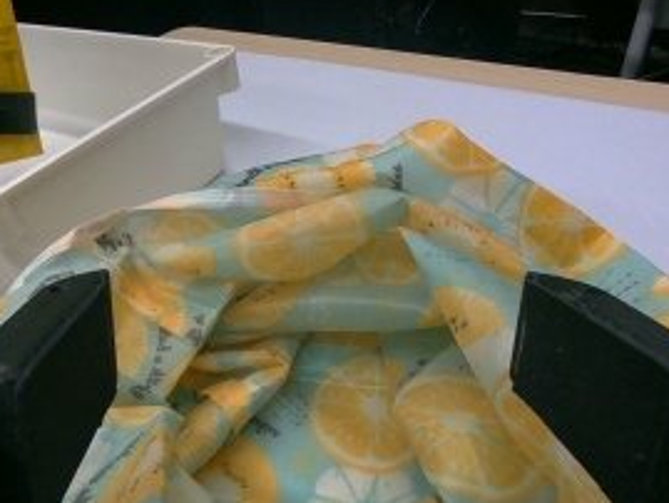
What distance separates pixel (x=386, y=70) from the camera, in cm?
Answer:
The camera is 50.3cm from pixel (x=386, y=70).
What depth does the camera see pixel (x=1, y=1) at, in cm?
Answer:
26.6cm, roughly.
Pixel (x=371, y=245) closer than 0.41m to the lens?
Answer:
Yes
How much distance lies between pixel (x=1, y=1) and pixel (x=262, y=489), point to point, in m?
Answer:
Just about 0.275m.
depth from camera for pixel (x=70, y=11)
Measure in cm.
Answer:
Looks like 134.6cm.
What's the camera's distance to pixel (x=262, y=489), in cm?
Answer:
It's 19.8cm away.
